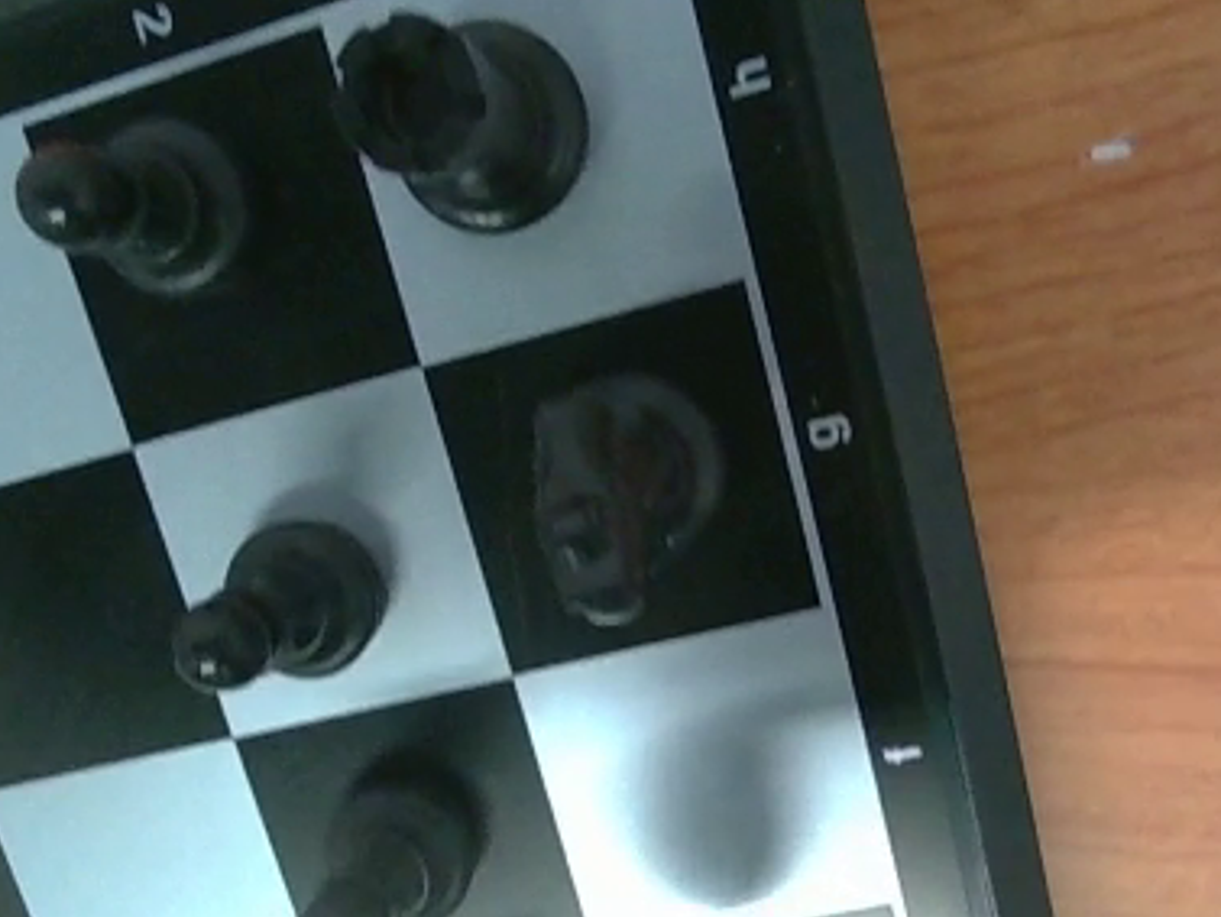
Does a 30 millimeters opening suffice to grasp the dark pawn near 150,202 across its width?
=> Yep
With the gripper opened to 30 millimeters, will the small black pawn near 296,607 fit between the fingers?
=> Yep
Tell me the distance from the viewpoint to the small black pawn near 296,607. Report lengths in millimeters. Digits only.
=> 116
